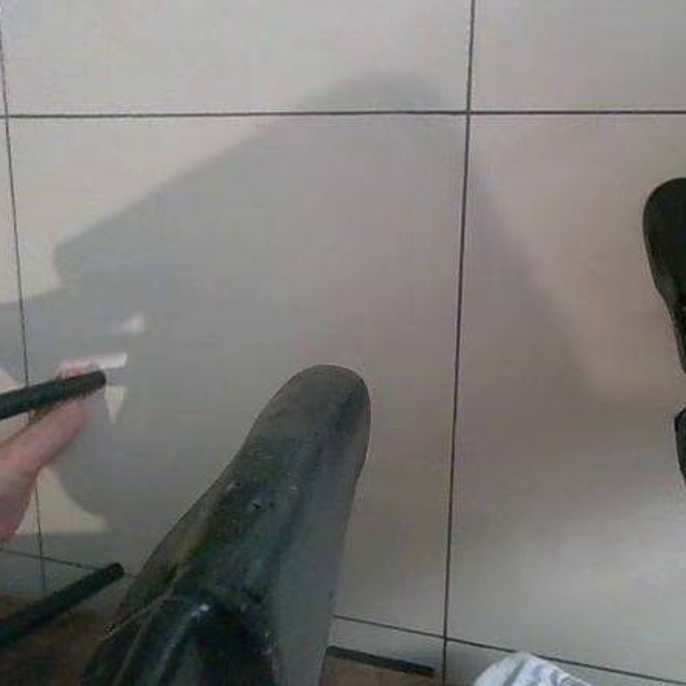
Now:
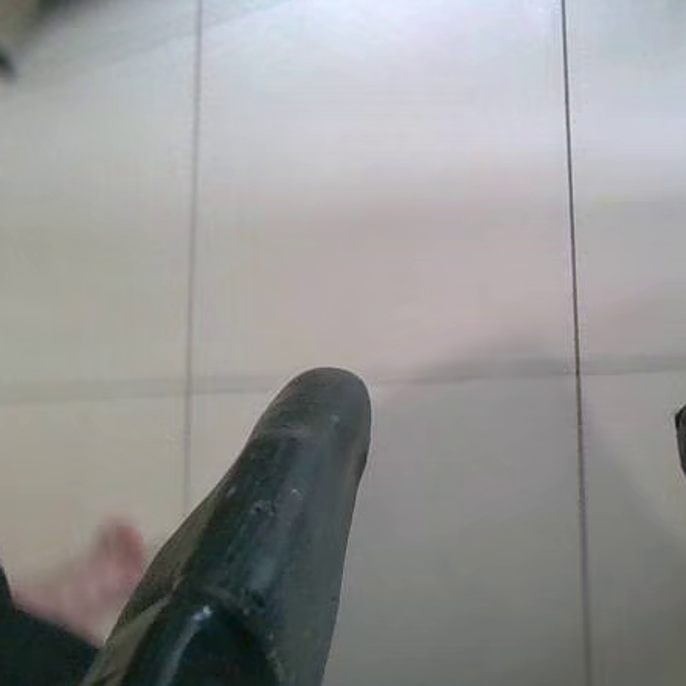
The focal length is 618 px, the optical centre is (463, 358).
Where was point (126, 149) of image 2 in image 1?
out of view
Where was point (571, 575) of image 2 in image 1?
[449, 336]
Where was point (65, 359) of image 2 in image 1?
out of view
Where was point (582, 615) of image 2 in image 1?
[458, 377]
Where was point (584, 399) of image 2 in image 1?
[472, 145]
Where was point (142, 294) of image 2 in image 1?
out of view
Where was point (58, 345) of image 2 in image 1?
out of view
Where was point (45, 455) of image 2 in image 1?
out of view
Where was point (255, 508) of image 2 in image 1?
on the gripper
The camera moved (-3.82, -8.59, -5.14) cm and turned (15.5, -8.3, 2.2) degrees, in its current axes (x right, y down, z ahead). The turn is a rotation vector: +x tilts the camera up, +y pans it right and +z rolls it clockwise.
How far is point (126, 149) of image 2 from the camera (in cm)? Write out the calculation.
Same point in image 1: out of view, so can't triangulate
Depth by eye ≈ 86.4 cm
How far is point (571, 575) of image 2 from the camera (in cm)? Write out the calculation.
Same point in image 1: (449, 336)
Lens distortion: small
With the camera's turn undone = (449, 336) rotated by (-15.5, 8.3, -2.2) degrees = (543, 505)
Shift in y = 505 - 575 = -70 px
Pixels from centre = 505 - 358 = 147 px
Depth = (focal length * move down - pixels from centre * move ahead) / shift = (618 * (-8.59) - 147 * (-5.14)) / (-70) = (-5308.62 - (-755.58)) / (-70) = -4553.04 / (-70) = 65.0 cm
